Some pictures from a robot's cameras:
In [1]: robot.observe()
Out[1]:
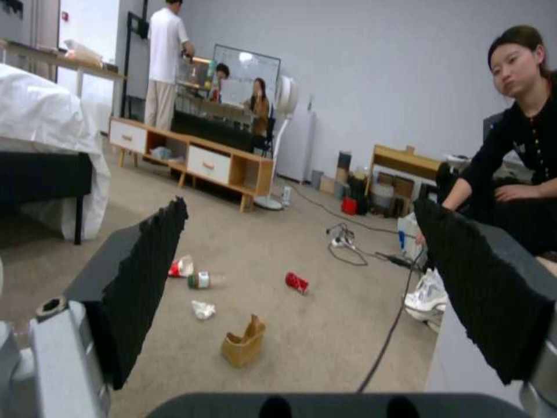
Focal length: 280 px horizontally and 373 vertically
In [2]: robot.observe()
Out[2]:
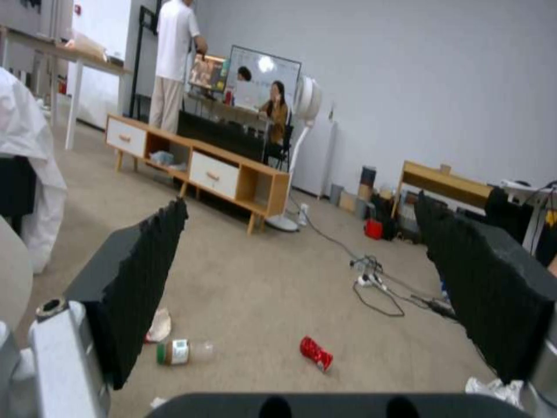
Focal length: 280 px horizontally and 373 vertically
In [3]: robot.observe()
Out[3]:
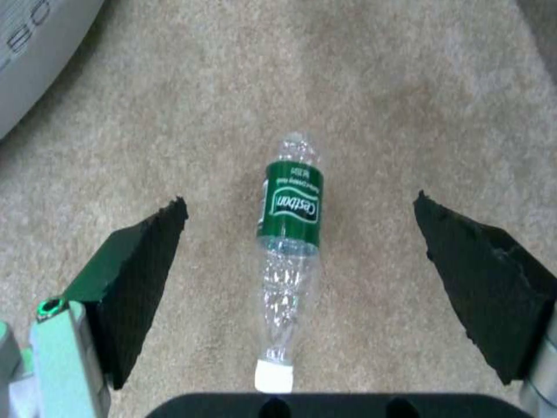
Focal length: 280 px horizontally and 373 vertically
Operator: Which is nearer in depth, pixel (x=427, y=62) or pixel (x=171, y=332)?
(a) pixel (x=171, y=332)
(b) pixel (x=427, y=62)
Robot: a
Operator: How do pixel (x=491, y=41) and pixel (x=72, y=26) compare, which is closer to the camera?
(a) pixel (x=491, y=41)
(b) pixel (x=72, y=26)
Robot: b
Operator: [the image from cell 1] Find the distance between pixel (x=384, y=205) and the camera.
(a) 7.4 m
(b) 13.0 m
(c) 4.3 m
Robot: c
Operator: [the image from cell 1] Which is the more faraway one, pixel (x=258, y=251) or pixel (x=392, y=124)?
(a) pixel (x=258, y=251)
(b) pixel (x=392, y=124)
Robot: b
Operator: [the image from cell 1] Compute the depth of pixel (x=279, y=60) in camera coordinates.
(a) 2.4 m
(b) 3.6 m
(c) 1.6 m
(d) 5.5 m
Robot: d
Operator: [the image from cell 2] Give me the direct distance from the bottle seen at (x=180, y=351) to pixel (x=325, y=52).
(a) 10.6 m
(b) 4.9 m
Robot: b
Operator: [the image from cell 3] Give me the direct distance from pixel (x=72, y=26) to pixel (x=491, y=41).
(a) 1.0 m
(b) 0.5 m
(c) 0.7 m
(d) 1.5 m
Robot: b
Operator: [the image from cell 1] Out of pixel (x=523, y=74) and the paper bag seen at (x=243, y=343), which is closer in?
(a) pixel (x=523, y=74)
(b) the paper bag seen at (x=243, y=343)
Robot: b
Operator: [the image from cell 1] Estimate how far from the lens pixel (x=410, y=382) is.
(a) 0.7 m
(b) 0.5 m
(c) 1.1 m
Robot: c
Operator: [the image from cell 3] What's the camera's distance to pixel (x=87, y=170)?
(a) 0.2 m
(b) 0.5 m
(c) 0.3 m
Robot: c
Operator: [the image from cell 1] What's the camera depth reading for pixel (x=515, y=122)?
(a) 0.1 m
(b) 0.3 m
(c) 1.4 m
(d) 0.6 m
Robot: c
